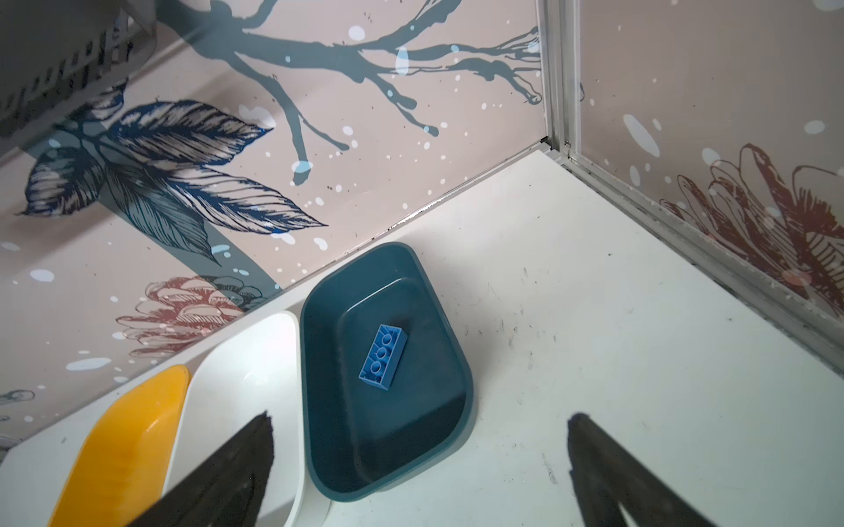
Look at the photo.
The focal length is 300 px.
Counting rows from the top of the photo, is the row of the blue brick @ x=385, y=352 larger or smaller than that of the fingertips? smaller
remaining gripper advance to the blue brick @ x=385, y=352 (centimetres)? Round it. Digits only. 20
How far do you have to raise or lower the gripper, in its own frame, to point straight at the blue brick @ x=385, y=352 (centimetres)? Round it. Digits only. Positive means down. 16
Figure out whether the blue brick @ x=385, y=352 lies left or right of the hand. left
